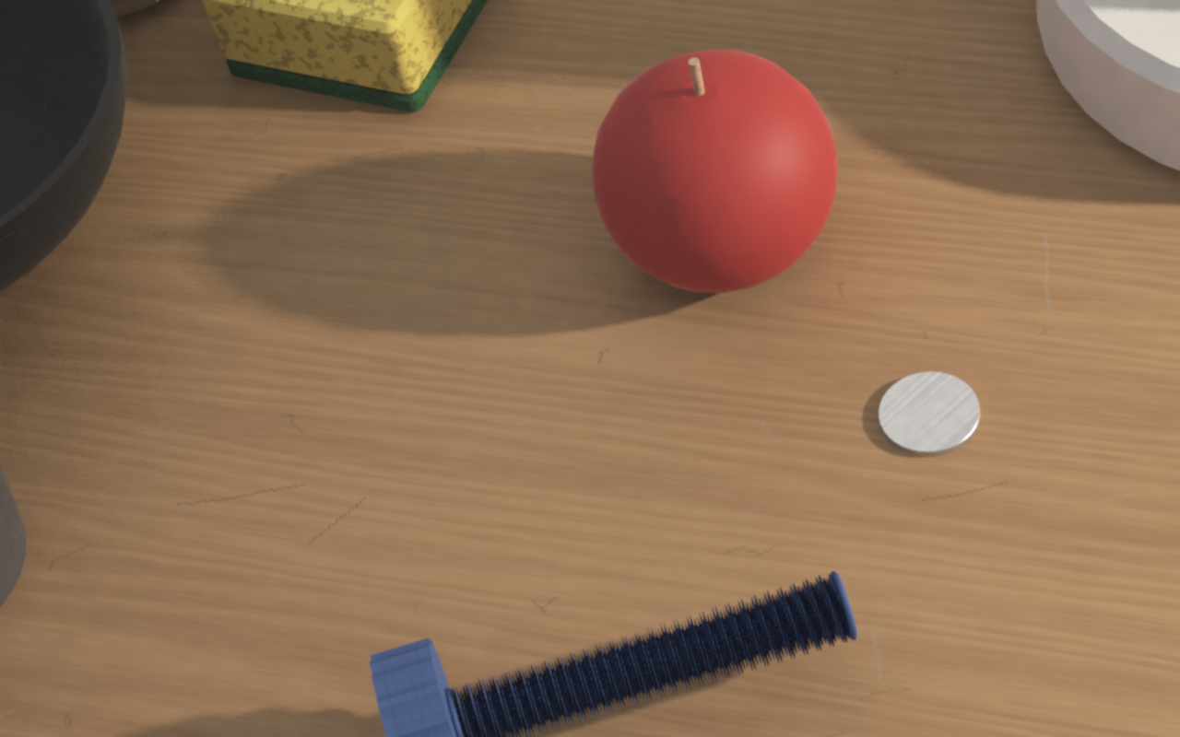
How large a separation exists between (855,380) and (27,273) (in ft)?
0.71

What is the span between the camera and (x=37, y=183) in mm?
686

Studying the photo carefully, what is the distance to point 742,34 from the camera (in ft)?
2.24

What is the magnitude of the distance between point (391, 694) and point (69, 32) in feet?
0.82

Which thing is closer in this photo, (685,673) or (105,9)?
(685,673)

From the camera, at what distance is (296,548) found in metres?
0.60

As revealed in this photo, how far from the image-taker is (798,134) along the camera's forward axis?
59.4 cm

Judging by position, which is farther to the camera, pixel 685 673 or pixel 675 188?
pixel 675 188

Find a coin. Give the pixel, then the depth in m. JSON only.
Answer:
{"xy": [929, 414], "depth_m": 0.591}

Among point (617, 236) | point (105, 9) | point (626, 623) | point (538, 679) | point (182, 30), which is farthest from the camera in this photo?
point (182, 30)

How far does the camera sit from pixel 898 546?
1.877ft

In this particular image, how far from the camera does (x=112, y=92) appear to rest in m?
0.64

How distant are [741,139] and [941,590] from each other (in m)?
0.11

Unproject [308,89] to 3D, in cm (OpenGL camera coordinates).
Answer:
(-7.7, 7.7, -69.5)

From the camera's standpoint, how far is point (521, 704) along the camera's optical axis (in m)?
0.54

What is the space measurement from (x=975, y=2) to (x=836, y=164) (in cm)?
9.2

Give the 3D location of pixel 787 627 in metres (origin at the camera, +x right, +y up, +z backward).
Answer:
(0.042, -0.055, -0.535)

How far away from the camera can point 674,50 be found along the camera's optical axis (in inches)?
26.89
